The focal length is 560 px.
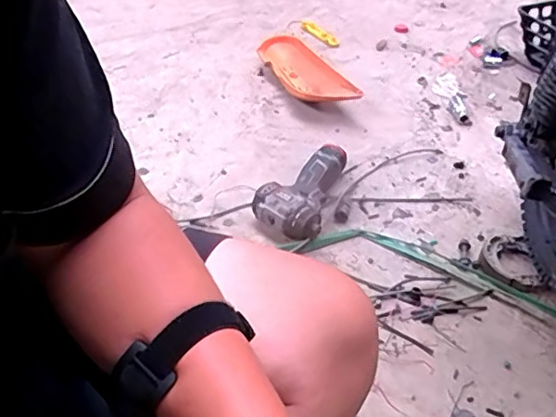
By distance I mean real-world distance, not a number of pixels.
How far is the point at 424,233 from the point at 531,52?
70.8 cm

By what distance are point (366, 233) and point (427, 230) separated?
10.1cm

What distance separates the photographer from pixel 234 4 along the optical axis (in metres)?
1.644

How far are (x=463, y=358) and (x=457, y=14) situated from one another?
117.2 centimetres

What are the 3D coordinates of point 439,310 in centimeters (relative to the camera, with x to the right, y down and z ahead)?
(22.4, 14.2, 77.6)

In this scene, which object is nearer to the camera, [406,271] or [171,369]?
[171,369]

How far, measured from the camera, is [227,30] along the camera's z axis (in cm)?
150.4

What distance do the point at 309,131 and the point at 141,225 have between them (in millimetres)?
780

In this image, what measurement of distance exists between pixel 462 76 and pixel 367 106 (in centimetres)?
28.2

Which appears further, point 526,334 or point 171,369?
point 526,334

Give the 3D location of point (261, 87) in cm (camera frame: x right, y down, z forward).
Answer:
(-3.6, -27.1, 126.8)

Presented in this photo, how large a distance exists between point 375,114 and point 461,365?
62.5 cm

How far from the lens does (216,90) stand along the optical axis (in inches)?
49.09

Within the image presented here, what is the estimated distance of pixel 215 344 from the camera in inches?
13.44

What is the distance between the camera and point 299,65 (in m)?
1.283

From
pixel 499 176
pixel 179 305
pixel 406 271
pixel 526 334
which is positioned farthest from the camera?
pixel 499 176

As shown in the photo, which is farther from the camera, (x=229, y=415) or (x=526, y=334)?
(x=526, y=334)

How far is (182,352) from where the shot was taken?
0.339 metres

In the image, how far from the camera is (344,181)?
3.339 ft

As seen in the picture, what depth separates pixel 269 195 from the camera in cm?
87.6

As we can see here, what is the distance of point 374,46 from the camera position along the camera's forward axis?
1.439 metres

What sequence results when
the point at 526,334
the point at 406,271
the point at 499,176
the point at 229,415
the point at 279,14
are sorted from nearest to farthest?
the point at 229,415 → the point at 526,334 → the point at 406,271 → the point at 499,176 → the point at 279,14

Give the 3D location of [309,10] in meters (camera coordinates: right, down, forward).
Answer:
(0.089, -0.569, 1.629)
